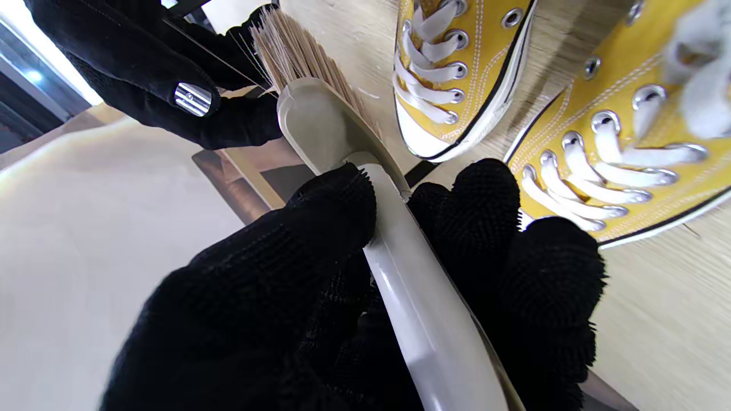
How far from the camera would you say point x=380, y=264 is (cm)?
9.5 centimetres.

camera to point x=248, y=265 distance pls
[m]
0.065 metres.

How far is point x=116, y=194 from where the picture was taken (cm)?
61.4 centimetres.

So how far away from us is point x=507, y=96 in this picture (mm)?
187 millimetres.

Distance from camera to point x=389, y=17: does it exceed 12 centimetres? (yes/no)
Yes.

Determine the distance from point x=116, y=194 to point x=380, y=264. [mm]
711 millimetres.

